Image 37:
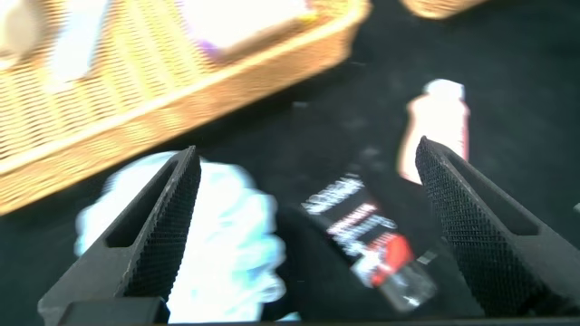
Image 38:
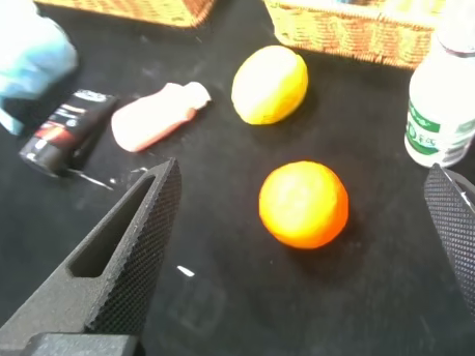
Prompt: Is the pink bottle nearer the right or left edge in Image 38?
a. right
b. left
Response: b

